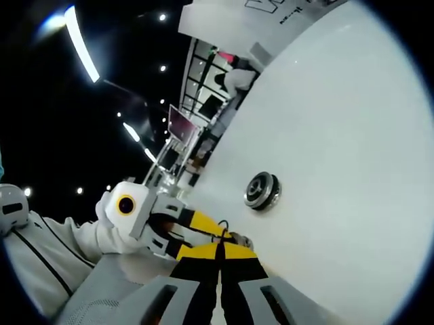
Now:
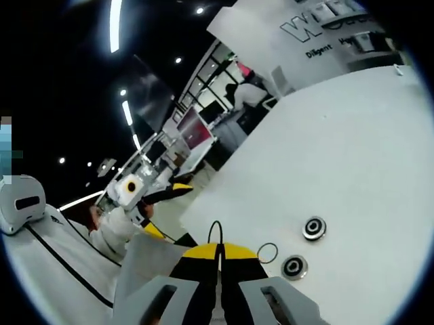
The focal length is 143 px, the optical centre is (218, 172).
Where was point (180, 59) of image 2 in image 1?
[164, 67]
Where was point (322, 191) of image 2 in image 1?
[281, 140]
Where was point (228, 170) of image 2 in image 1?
[215, 154]
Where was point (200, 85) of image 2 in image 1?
[195, 85]
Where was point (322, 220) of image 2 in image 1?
[269, 175]
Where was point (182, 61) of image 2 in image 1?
[167, 69]
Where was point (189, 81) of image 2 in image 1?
[182, 85]
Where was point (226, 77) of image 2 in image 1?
[216, 70]
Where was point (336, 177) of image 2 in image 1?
[298, 116]
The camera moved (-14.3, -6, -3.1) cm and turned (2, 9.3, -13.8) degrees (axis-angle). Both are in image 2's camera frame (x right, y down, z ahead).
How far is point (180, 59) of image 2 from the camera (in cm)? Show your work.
Match in image 1: (164, 67)
Lens distortion: too large to triangulate
Depth ≈ 261.8 cm
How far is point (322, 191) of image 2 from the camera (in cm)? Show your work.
Match in image 1: (281, 140)
Lens distortion: too large to triangulate
Depth ≈ 23.3 cm
